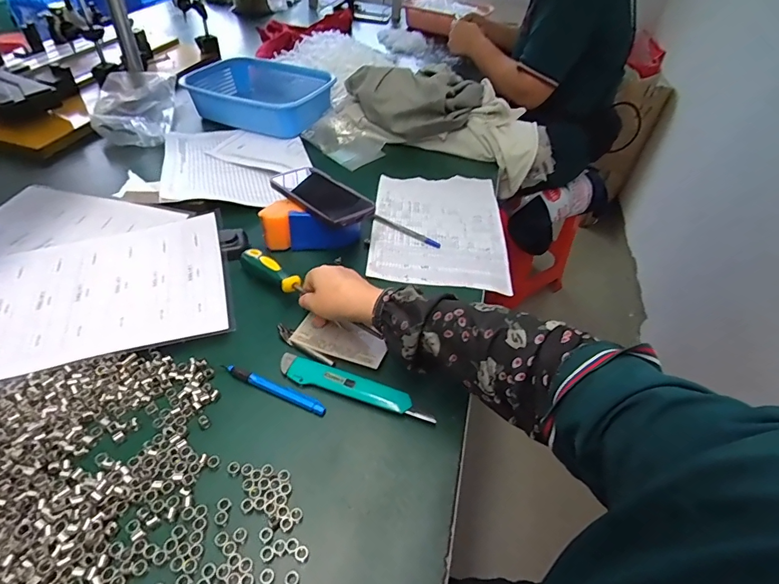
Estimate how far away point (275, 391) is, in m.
0.432
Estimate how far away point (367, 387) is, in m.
0.435
